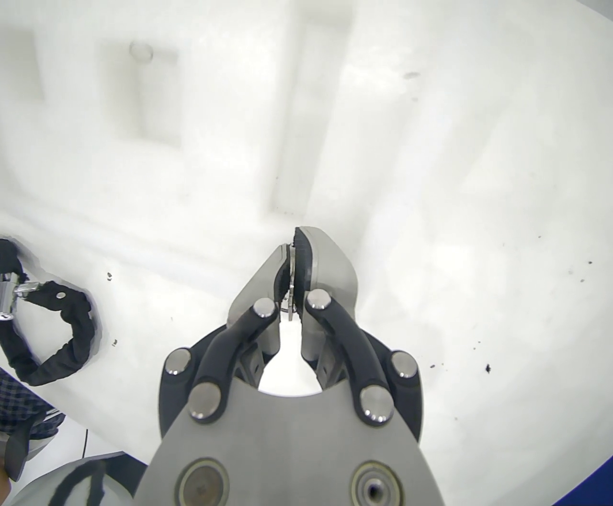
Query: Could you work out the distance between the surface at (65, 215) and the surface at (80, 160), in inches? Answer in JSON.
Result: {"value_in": 2.5}
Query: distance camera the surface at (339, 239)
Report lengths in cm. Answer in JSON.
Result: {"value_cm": 14.9}
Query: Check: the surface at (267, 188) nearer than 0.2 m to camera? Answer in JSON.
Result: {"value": true}
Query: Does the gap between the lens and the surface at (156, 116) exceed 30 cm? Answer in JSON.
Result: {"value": false}
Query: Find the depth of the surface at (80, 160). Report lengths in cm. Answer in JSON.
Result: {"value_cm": 17.5}
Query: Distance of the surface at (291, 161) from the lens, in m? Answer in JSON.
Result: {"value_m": 0.139}
